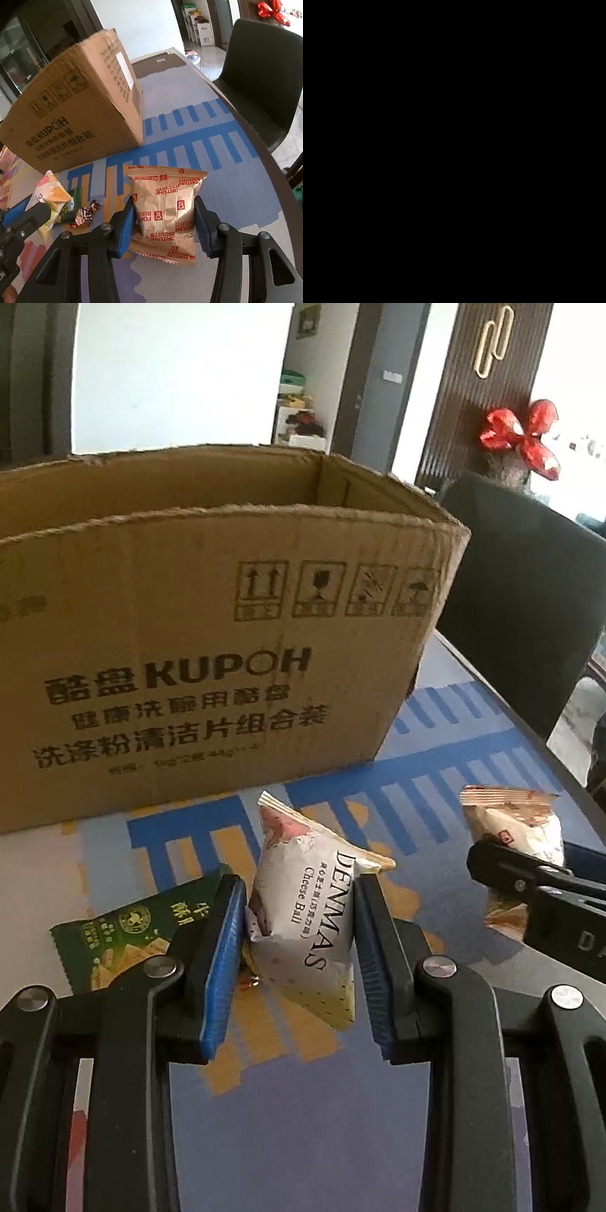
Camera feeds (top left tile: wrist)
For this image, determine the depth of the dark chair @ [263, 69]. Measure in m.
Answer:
Roughly 0.333 meters.
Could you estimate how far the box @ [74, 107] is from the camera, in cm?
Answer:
Its depth is about 12.8 centimeters.
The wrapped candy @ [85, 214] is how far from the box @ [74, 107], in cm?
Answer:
Roughly 12.0 centimeters.
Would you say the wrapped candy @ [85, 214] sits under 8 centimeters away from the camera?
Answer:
no
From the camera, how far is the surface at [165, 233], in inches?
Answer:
I'd estimate 3.4 inches.
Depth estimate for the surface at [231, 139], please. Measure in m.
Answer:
Close to 0.157 meters.
